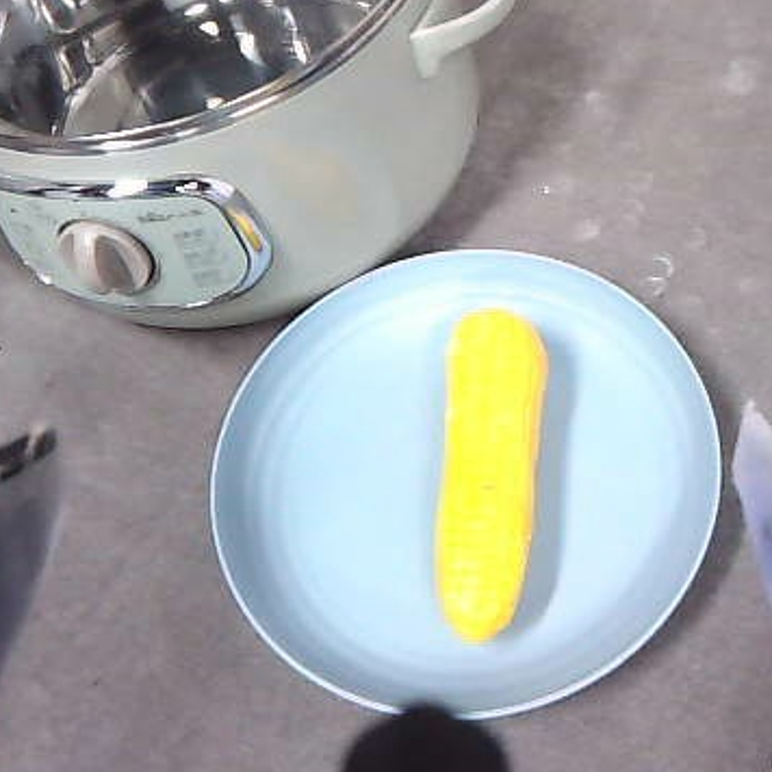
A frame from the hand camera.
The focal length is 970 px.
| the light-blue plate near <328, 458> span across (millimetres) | 197 |
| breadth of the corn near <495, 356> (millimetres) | 34 |
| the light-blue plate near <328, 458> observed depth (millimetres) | 412 |
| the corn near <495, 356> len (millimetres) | 129 |
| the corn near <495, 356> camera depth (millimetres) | 389 |
